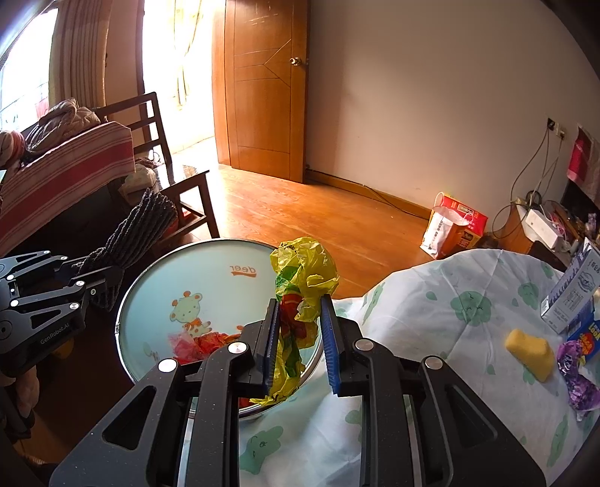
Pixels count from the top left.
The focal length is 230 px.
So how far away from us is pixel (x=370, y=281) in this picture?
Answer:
41.4 inches.
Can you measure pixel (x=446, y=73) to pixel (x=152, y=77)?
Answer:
127.0 inches.
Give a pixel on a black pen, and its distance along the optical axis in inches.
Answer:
There isn't a black pen in this view.
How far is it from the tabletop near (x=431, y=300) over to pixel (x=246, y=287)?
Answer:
9.8 inches.
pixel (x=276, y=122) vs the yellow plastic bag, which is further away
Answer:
Pixel (x=276, y=122).
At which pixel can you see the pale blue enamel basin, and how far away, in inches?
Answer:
(x=210, y=280), 12.5 inches
